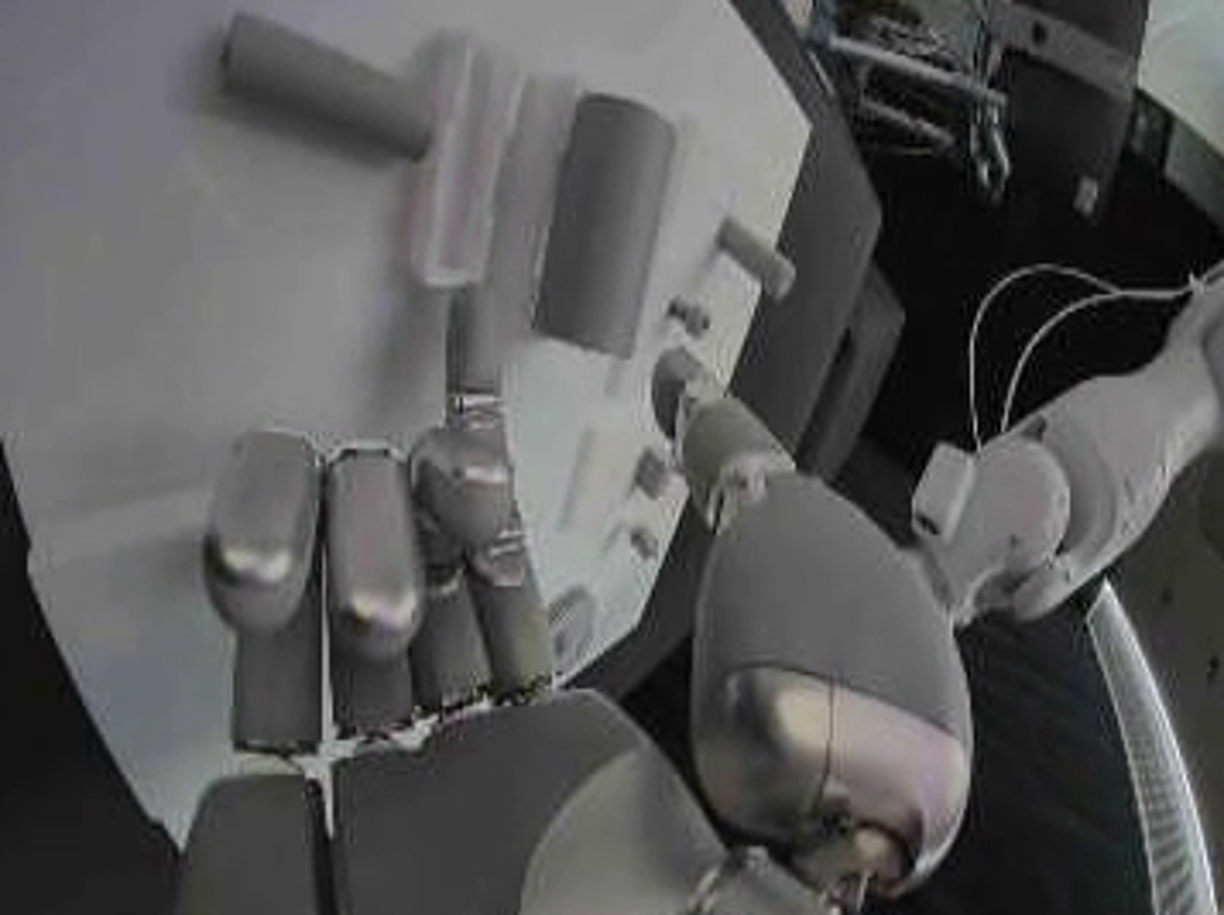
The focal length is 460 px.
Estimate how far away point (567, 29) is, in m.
0.12
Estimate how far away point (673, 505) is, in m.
0.34
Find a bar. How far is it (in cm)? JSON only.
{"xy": [450, 162], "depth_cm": 11.3}
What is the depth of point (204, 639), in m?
0.12
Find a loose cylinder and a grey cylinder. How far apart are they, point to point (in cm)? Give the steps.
Loose cylinder: at (327, 87), depth: about 8.0 cm
Grey cylinder: at (601, 224), depth: about 12.7 cm
Gap in the image plane: about 6.2 cm
Depth gap = 12.7 - 8.0 = 4.7 cm
Distance = sqrt(gap in the image plane^2 + depth gap^2) = sqrt(6.2^2 + 4.7^2) = 7.8 cm
